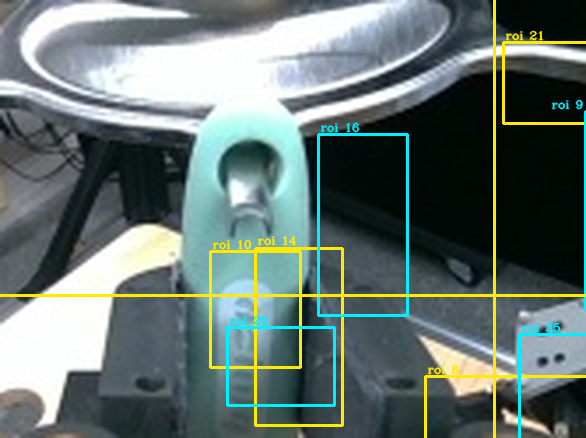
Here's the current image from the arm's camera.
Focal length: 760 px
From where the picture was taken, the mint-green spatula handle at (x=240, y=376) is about 10.8 cm away.
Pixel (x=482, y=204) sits 160.0 cm from the camera.
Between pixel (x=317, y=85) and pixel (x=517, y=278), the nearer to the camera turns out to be pixel (x=317, y=85).
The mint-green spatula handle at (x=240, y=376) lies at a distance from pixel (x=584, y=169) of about 144.7 cm.
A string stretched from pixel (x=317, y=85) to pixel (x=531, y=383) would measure 29.3 cm.
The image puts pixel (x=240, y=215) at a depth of 9.4 cm.
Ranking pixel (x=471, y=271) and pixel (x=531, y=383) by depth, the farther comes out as pixel (x=471, y=271).
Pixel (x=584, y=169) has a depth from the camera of 145.8 cm.
